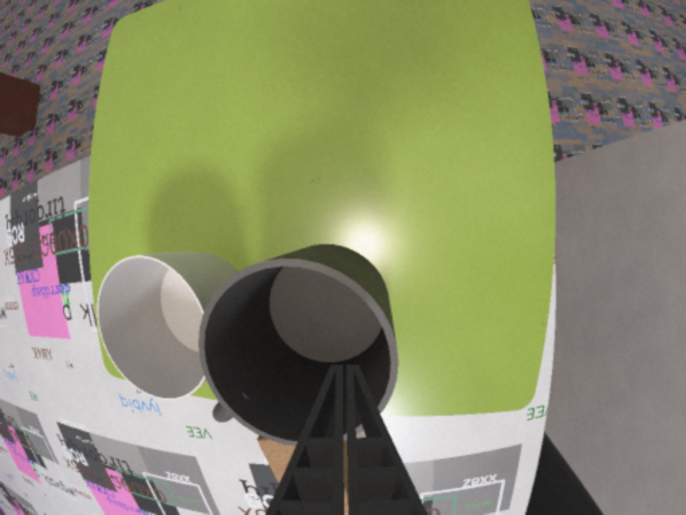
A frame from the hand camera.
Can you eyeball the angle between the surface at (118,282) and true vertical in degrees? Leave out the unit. 1
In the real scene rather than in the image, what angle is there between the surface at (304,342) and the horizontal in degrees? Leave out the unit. 0
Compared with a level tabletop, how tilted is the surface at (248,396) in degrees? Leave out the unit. 90
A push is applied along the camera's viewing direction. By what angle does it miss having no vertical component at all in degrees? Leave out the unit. 82
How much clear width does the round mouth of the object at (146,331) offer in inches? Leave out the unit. 3.3
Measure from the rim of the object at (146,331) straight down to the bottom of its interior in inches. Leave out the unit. 2.6
